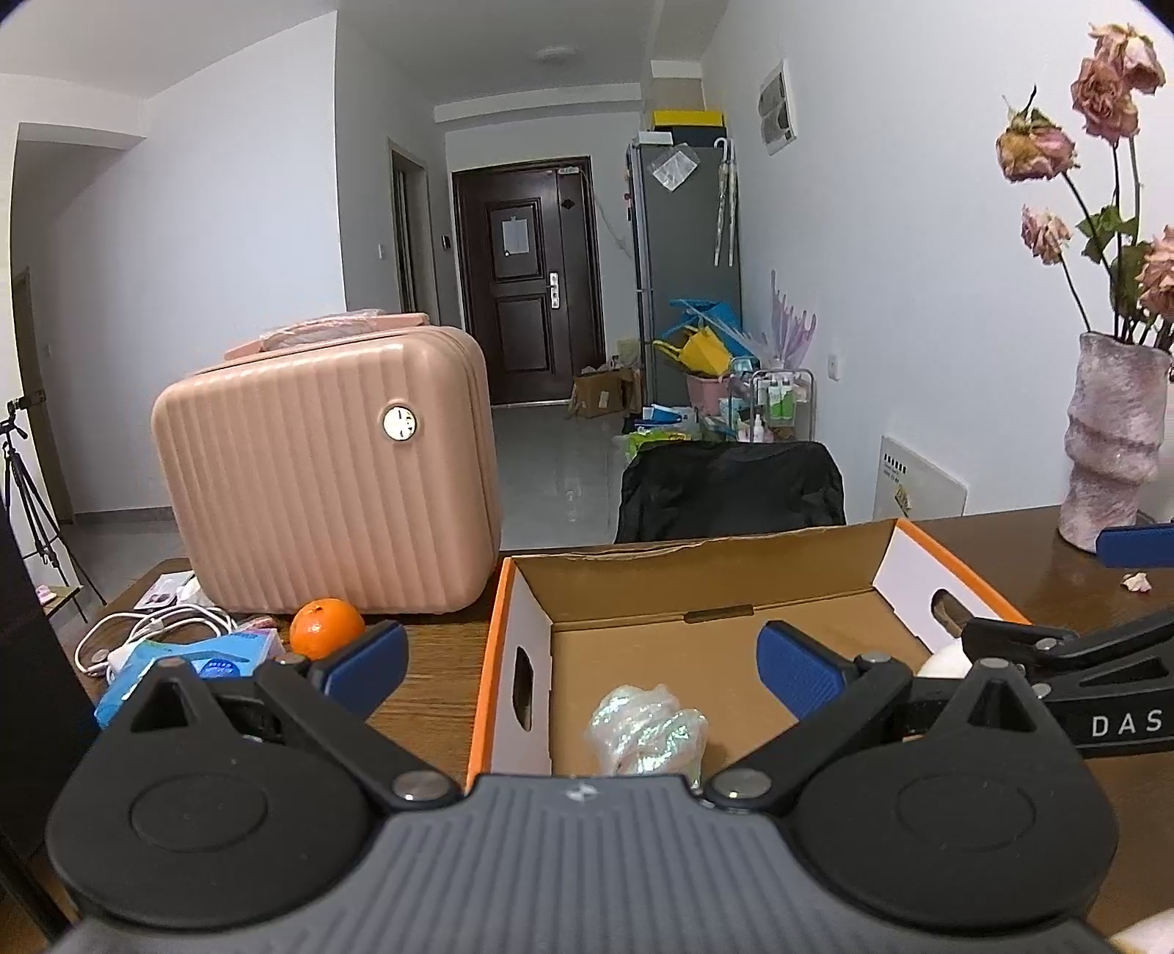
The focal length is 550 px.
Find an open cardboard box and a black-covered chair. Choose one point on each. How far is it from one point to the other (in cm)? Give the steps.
Open cardboard box: at (705, 580), depth: about 41.3 cm
Black-covered chair: at (727, 481), depth: about 116.9 cm
Offset across the image: about 23.6 cm
Depth offset = 116.9 - 41.3 = 75.6 cm
Distance = sqrt(offset across the image^2 + depth offset^2) = sqrt(23.6^2 + 75.6^2) = 79.2 cm
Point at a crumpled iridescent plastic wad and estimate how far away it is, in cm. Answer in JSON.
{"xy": [650, 734], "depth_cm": 25.4}
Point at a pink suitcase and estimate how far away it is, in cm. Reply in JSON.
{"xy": [331, 470], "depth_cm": 38.7}
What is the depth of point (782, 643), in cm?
12.3
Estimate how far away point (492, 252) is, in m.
4.260
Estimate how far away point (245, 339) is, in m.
2.356
